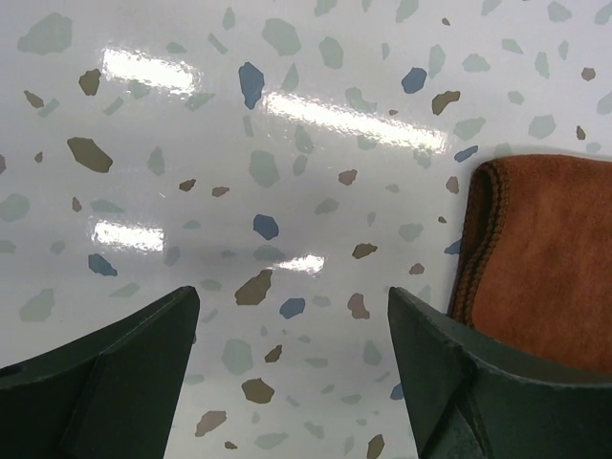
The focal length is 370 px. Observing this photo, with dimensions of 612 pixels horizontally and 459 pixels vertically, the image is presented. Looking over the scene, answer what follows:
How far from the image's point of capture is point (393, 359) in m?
0.243

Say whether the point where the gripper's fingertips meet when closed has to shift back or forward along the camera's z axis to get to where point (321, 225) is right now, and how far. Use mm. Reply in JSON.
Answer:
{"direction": "forward", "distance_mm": 63}

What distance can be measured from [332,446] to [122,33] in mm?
267

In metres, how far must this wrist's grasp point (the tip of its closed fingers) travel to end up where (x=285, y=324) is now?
0.079

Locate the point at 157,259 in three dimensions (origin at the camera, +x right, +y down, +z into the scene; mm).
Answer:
(-82, 14, 196)

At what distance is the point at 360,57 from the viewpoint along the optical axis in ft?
0.640

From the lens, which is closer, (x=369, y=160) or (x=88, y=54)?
(x=88, y=54)

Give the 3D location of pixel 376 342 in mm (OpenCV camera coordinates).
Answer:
(41, 70, 237)

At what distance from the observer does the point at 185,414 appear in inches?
8.65

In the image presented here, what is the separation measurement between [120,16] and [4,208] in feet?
0.345

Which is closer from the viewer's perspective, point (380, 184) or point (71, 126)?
point (71, 126)

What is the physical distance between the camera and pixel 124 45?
170 millimetres

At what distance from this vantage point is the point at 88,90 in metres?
0.171

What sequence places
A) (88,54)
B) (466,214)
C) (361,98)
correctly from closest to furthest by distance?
(88,54) → (361,98) → (466,214)

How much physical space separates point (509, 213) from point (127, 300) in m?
0.217

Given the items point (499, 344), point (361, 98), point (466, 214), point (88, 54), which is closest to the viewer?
point (499, 344)

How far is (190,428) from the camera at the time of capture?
8.77 inches

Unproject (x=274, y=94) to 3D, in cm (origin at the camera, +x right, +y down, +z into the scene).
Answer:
(-1.9, -7.1, 19.0)

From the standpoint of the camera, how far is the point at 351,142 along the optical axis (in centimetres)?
20.4

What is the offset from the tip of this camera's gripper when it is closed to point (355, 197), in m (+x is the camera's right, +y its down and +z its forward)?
(0.033, -0.044, 0.064)

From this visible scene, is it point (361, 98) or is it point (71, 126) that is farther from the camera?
point (361, 98)

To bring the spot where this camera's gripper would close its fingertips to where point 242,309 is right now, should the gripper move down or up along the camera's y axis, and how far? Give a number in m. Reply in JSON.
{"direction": "down", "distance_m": 0.019}

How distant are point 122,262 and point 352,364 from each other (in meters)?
0.149

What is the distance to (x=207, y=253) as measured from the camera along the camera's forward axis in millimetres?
201

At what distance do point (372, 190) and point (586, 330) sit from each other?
7.34 inches

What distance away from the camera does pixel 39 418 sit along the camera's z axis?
0.061m

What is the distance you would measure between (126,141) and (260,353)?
137mm
